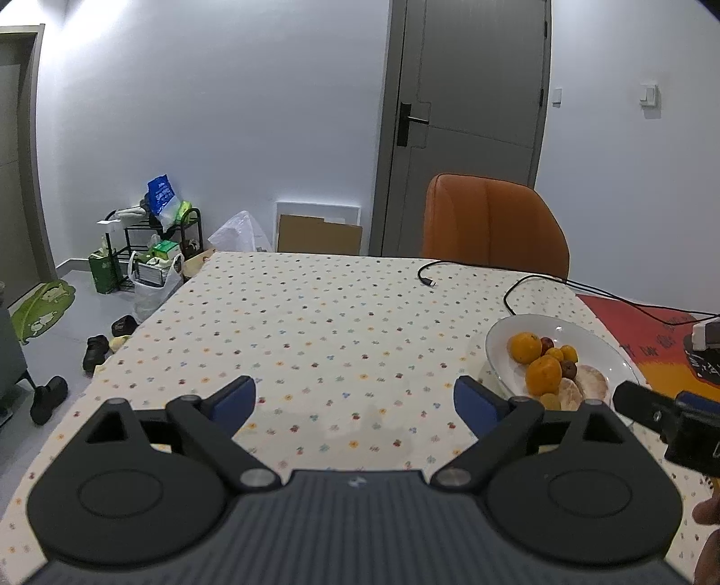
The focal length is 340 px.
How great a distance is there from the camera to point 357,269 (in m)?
0.568

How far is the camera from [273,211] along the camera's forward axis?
1.776 meters

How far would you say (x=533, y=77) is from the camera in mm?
1336

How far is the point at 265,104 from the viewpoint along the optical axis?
1489 mm

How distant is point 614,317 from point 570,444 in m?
0.624

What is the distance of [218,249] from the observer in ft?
5.354

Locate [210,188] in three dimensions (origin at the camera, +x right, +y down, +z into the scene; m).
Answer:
(-0.833, -0.640, 1.706)

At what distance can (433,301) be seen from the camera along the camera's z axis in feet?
1.612

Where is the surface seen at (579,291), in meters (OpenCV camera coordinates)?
(0.486, -0.021, 0.614)

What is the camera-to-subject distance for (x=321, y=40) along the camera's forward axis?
1.320 meters

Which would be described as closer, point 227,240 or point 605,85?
point 605,85

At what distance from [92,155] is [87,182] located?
0.206m

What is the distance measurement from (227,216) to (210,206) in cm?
12.4

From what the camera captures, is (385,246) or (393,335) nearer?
(393,335)

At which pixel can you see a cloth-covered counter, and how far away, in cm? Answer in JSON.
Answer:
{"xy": [314, 324], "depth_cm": 41.8}

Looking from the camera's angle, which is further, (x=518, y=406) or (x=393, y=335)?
(x=393, y=335)

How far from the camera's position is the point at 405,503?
5.2 centimetres

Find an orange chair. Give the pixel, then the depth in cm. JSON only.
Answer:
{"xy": [492, 224], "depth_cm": 77.9}

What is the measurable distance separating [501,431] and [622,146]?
4.622 feet

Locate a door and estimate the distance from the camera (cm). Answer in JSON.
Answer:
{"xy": [473, 90], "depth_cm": 141.9}
